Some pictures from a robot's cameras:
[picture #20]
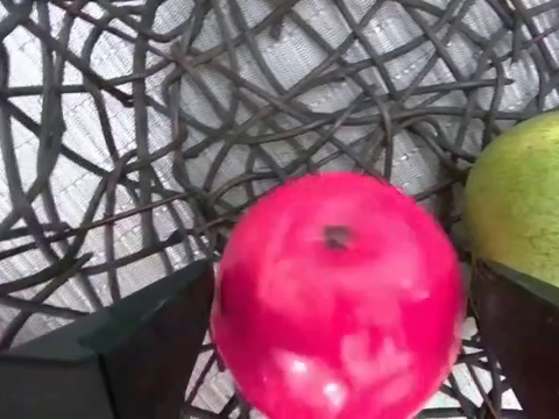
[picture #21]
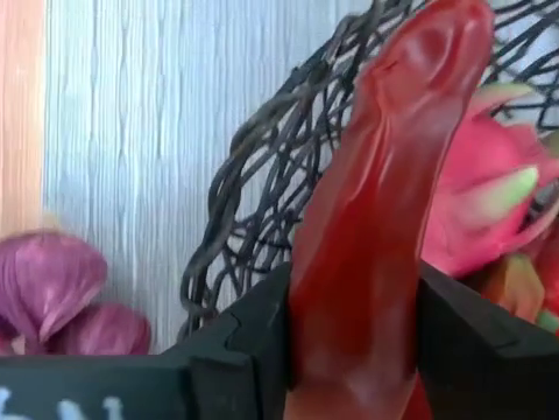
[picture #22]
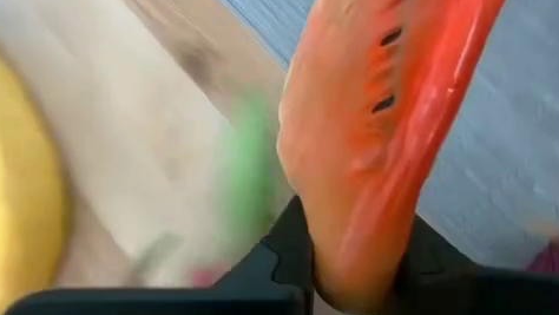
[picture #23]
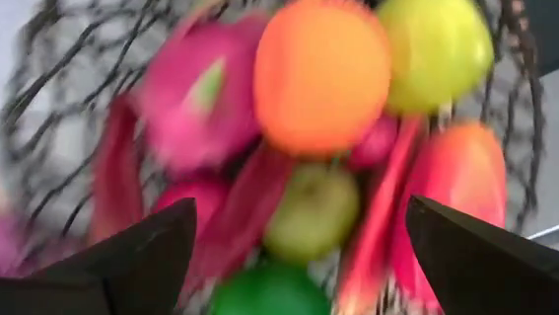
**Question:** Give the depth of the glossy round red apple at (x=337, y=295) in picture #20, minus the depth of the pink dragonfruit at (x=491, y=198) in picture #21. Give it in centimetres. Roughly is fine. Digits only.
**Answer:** -8

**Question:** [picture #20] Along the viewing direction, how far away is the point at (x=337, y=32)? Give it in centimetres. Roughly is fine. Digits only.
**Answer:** 17

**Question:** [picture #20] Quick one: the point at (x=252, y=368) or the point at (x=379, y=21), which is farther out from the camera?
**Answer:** point at (x=379, y=21)

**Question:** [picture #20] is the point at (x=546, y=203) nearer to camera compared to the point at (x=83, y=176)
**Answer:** yes

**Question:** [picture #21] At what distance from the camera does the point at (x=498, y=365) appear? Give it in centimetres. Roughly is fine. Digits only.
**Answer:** 6

